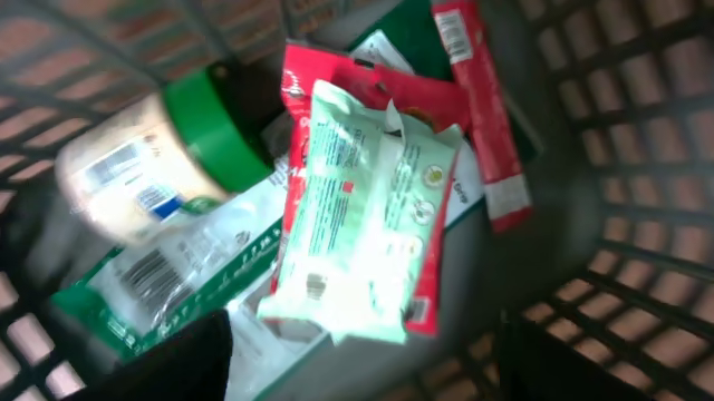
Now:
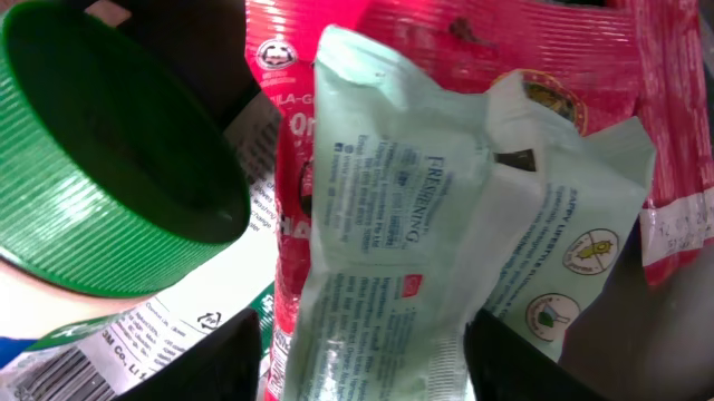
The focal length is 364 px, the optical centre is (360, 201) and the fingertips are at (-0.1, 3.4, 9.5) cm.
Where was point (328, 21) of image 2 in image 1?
[319, 79]
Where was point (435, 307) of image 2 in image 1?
[359, 197]
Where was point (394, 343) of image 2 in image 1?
[338, 211]
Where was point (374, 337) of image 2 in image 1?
[328, 207]
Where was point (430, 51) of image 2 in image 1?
[365, 95]
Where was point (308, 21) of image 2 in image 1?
[309, 79]
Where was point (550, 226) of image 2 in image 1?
[410, 162]
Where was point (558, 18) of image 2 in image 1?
[424, 84]
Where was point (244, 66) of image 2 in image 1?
[280, 98]
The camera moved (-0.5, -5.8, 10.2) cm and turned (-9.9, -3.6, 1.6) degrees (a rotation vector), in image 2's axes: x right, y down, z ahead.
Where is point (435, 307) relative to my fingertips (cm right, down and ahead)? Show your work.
Match in image 1: (359, 197)
Lens distortion: small
Corrected for the turn = (359, 197) rotated by (9.9, 3.6, -1.6) degrees = (381, 133)
Shift in y = 133 - 307 = -174 px
Pixels from centre = 133 - 201 = -68 px
Depth = (focal length * move down - pixels from centre * move ahead) / shift = (364 * (-5.8) - (-68) * 10.2) / (-174) = (-2111.2 - (-693.6)) / (-174) = -1417.6 / (-174) = 8.1 cm
Right of the camera = (x - centre x) * depth / focal length = (435 - 360) * 8.1 / 364 = 1.7 cm
Down from the camera = (y - centre y) * depth / focal length = (307 - 201) * 8.1 / 364 = 2.4 cm
Offset = (right, down, depth) - fingertips = (1.7, 2.4, 8.1) - (-0.1, 3.4, 9.5) = (1.8, -1.0, -1.4) cm
Would closing now pinch that exact spot? maybe
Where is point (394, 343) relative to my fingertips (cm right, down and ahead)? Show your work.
Match in image 1: (338, 211)
Lens distortion: small
Corrected for the turn = (338, 211) rotated by (9.9, 3.6, -1.6) degrees = (360, 148)
Shift in y = 148 - 343 = -195 px
Pixels from centre = 148 - 201 = -53 px
Depth = (focal length * move down - pixels from centre * move ahead) / shift = (364 * (-5.8) - (-53) * 10.2) / (-195) = (-2111.2 - (-540.6)) / (-195) = -1570.6 / (-195) = 8.1 cm
Right of the camera = (x - centre x) * depth / focal length = (394 - 360) * 8.1 / 364 = 0.8 cm
Down from the camera = (y - centre y) * depth / focal length = (343 - 201) * 8.1 / 364 = 3.2 cm
Offset = (right, down, depth) - fingertips = (0.8, 3.2, 8.1) - (-0.1, 3.4, 9.5) = (0.9, -0.2, -1.4) cm
Would closing now pinch that exact spot? yes
